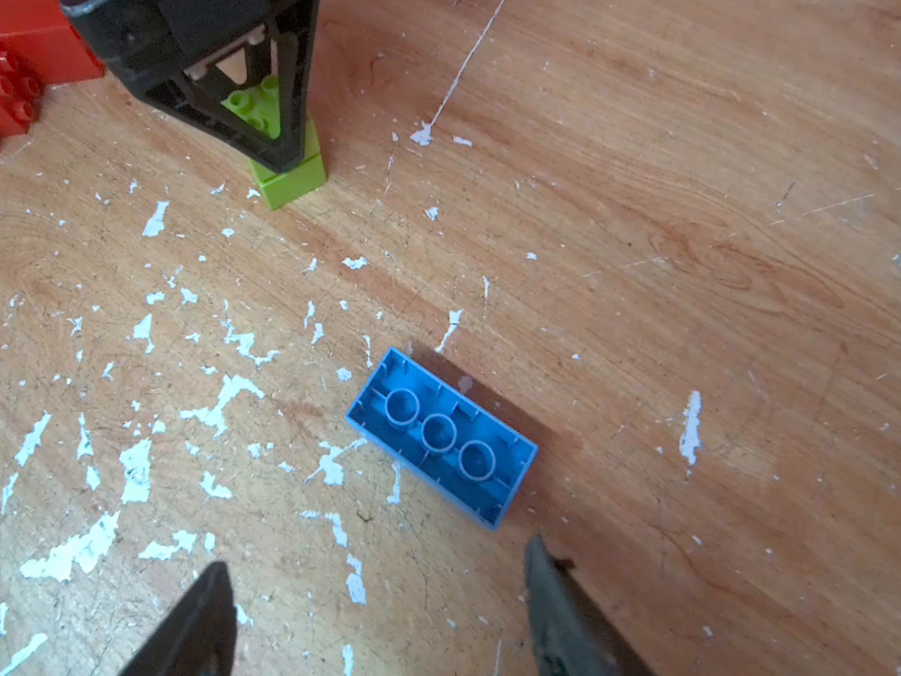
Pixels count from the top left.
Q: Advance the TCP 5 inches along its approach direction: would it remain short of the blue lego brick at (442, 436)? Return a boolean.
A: false
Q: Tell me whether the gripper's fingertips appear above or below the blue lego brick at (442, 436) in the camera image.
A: below
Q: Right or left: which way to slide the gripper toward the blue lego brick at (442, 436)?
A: right
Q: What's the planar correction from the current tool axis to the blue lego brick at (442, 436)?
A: right: 0.9 inches and down: 1.5 inches
